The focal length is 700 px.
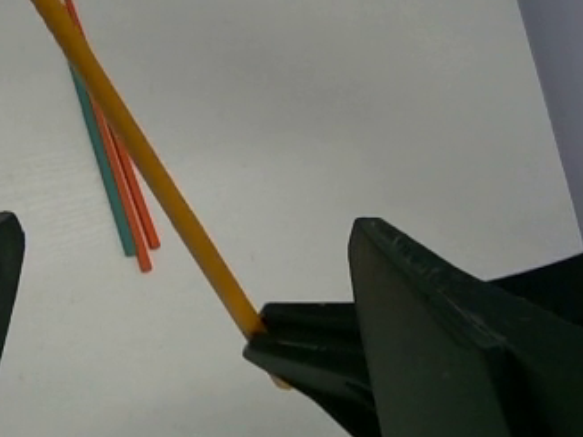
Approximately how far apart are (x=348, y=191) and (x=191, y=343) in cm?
18.4

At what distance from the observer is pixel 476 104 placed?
0.684 m

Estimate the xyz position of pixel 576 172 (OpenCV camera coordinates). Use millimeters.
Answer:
(309, -53, 796)

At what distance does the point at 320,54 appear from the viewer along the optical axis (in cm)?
57.3

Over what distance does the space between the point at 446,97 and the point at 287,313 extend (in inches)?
18.84

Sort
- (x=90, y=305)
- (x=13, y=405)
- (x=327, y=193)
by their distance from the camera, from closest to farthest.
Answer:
(x=13, y=405) < (x=90, y=305) < (x=327, y=193)

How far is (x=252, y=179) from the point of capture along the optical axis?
52.2cm

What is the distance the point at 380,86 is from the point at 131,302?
293mm

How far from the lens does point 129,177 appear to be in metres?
0.459

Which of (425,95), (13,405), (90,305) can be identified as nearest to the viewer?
(13,405)

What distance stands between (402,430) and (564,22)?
74.0 centimetres

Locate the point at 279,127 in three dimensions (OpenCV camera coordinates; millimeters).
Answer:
(-10, -71, 541)

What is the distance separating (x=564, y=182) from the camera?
2.471ft

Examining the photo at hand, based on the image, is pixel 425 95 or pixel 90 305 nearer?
pixel 90 305

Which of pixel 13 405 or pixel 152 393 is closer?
pixel 13 405

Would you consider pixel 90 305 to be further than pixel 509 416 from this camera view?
Yes

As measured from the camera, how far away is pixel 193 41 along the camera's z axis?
50.1cm

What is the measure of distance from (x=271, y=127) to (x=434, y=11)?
23.3 centimetres

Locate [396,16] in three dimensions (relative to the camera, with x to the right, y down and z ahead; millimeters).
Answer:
(95, -183, 632)

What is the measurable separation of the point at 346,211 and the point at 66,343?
9.78 inches

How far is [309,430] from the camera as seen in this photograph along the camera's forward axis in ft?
1.747

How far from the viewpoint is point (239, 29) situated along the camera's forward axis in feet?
1.733

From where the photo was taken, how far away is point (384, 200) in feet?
1.969
